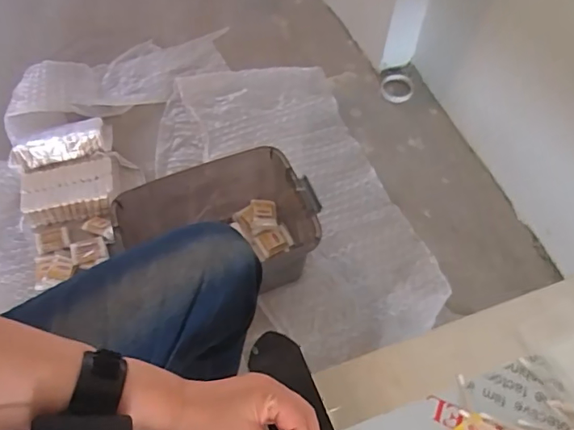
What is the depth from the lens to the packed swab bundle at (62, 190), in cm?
116.6
